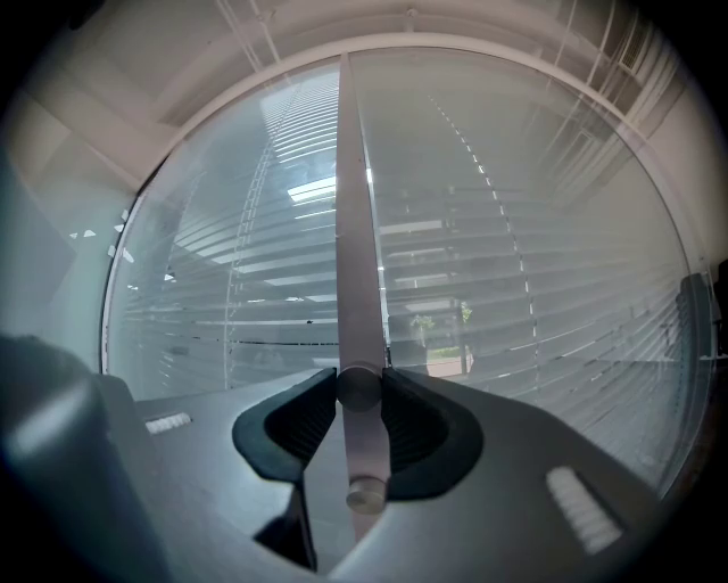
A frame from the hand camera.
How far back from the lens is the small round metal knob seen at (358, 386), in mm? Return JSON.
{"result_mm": 100}
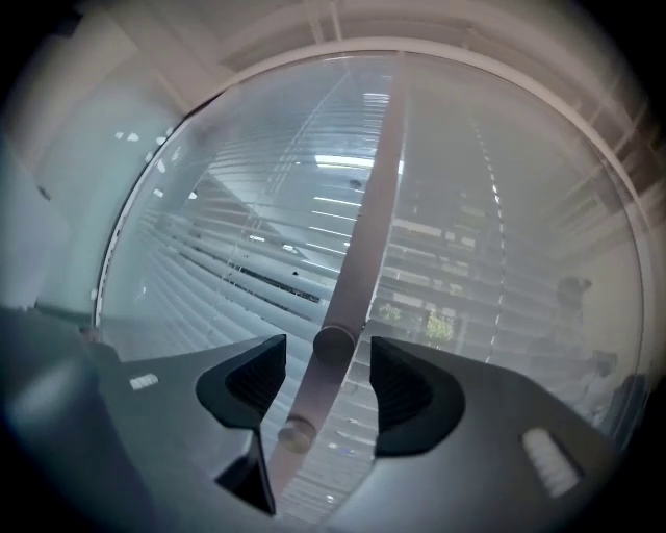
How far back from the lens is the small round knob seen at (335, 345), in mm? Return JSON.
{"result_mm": 105}
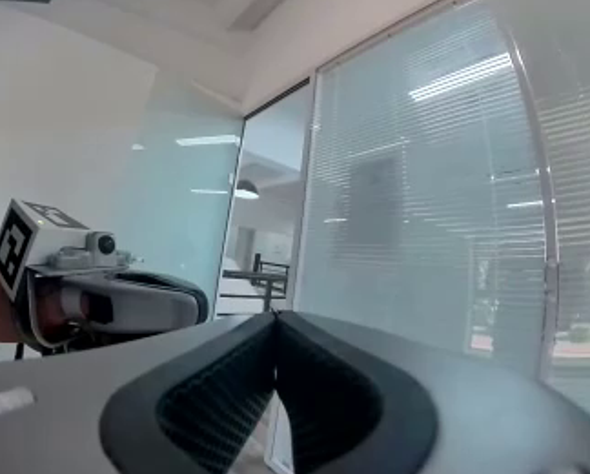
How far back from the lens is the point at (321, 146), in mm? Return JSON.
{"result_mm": 1334}
